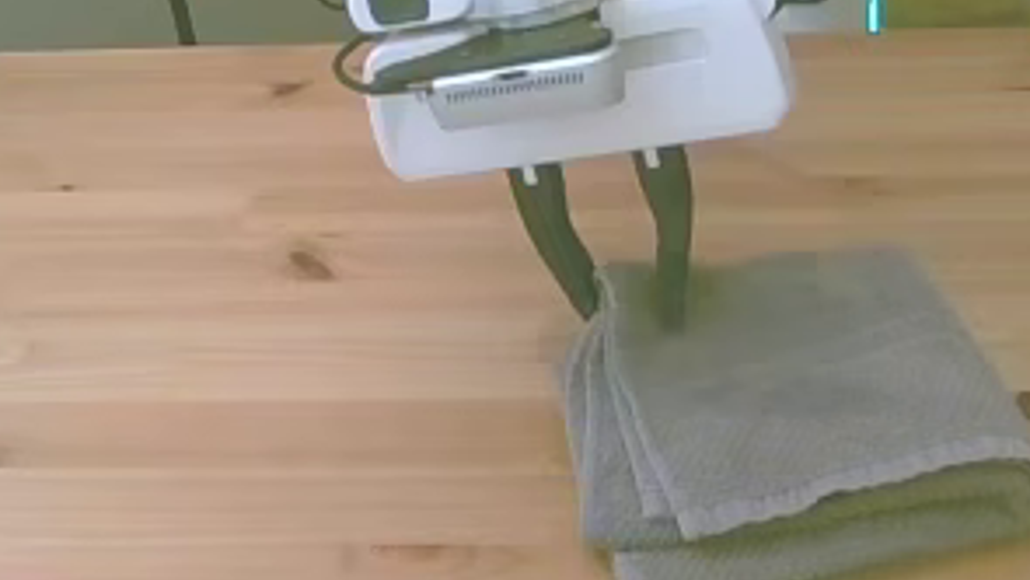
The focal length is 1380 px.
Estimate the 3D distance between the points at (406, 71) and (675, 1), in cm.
13.4
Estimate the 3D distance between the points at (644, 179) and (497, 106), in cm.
7.7
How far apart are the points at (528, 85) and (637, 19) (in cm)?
6.2
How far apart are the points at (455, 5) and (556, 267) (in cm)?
14.9
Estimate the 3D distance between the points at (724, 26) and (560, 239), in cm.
14.2
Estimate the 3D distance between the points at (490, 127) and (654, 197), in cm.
8.4
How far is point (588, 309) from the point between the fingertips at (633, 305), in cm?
2.3
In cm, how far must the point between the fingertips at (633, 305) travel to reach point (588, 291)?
2.4
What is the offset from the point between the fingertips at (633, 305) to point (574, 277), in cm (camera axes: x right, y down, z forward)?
-3.0, -1.5, -1.2
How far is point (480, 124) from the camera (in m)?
0.646
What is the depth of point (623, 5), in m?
0.604
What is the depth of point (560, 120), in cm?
63.5
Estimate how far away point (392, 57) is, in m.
0.637
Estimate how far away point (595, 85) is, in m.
0.623
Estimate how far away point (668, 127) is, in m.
0.623
